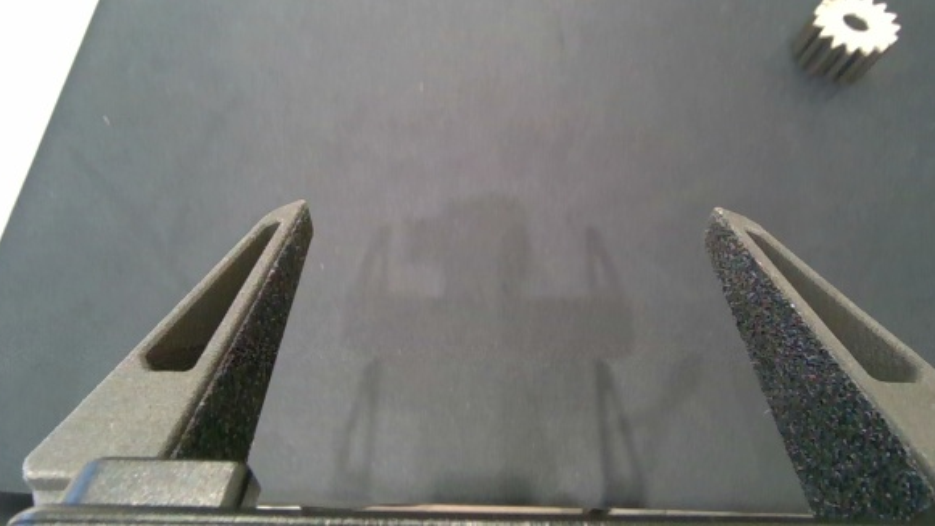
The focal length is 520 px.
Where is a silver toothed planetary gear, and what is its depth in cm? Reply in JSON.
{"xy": [848, 34], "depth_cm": 27.6}
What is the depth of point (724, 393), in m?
0.232
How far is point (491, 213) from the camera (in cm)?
26.9
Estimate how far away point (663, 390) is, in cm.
23.3
